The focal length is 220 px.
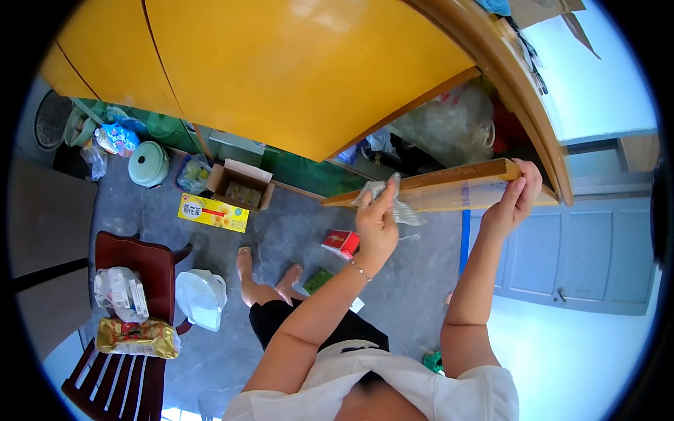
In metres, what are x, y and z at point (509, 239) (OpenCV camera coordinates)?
(1.301, 0.185, 1.260)

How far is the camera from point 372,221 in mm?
300

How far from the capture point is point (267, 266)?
3.814 feet

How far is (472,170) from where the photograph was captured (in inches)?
7.64

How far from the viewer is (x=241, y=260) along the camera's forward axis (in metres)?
1.077

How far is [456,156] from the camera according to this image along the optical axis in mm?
417

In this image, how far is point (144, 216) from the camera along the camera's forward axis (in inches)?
33.37

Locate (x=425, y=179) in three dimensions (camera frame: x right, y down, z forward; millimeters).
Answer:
(111, -46, 261)

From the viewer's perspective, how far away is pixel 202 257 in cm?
102.9

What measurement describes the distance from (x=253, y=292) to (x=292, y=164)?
662 millimetres

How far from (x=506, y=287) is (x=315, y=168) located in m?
1.723

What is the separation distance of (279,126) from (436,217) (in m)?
1.339

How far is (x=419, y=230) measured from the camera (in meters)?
1.620

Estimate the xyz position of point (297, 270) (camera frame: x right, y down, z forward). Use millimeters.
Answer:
(-235, 317, 1202)

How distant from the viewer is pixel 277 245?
1233 millimetres

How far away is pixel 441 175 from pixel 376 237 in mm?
124

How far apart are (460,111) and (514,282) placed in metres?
1.633

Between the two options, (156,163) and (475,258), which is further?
(156,163)

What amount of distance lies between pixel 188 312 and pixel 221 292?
0.205m
